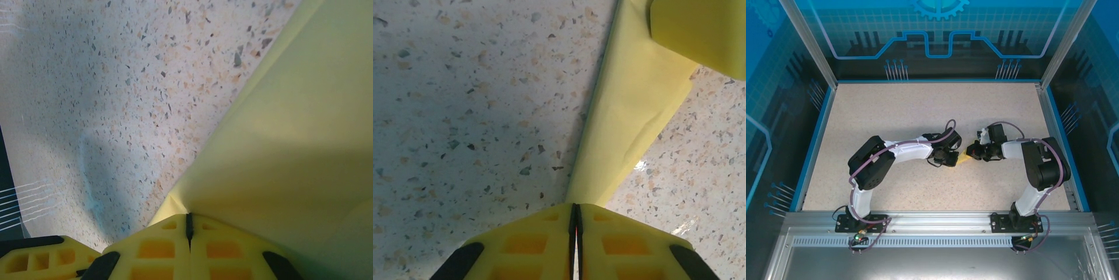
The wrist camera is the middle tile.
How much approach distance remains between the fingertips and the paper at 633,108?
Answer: 1.0 in
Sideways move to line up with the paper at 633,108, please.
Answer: right 0.9 in
